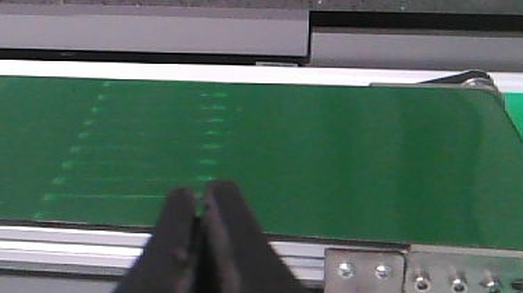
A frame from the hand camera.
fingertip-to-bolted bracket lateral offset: Right by 7 cm
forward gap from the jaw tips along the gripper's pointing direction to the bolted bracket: 15 cm
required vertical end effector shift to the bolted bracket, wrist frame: Down by 13 cm
